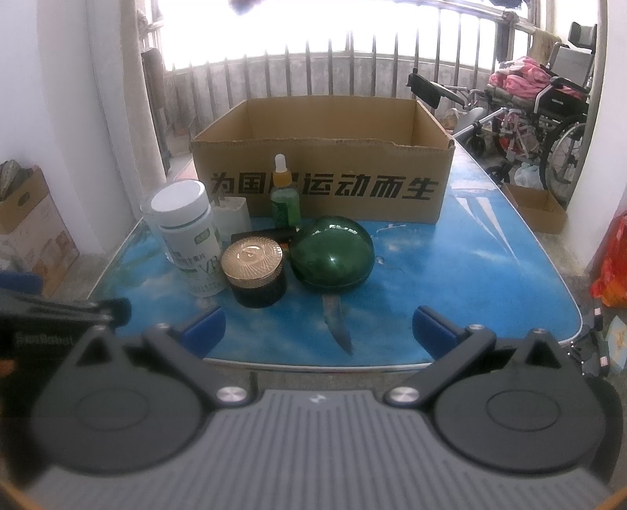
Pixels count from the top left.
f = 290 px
Operator: Which way, left or right, should the white pill bottle at pixel (181, 208) be dragged across the image to reach the dropper bottle at pixel (284, 193)?
Robot: right
Operator: Estimate the width of the dropper bottle at pixel (284, 193): is it below 0.02 m? True or false?
Robot: false
Operator: With respect to the camera, is the white pill bottle at pixel (181, 208) moved farther or closer when it's brought to the dropper bottle at pixel (284, 193)?
Robot: farther
